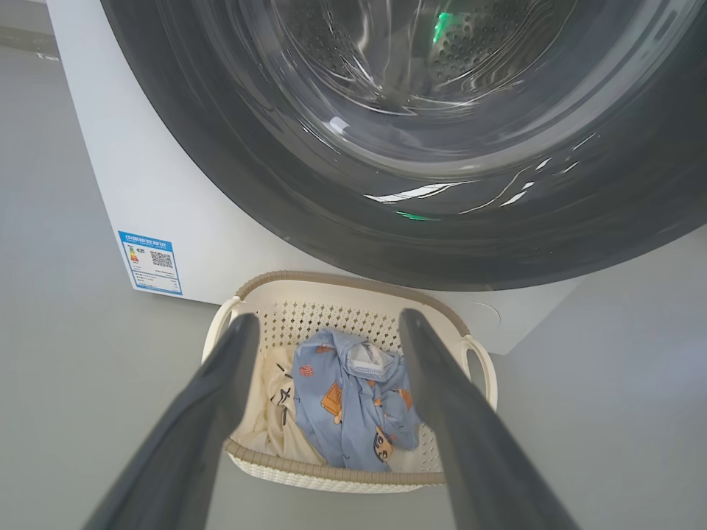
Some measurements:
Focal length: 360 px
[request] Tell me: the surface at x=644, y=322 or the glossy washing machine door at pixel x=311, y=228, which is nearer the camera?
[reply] Pretty sure it's the glossy washing machine door at pixel x=311, y=228.
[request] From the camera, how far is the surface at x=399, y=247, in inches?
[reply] Estimated at 14.5 in.
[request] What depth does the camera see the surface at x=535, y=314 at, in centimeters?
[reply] Looks like 50.5 cm.
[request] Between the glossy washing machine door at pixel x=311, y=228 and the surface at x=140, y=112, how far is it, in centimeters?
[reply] Around 18.9 cm, point to point.
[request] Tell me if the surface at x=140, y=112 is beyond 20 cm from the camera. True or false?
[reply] true
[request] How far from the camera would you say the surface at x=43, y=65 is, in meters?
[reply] That's 0.935 m.
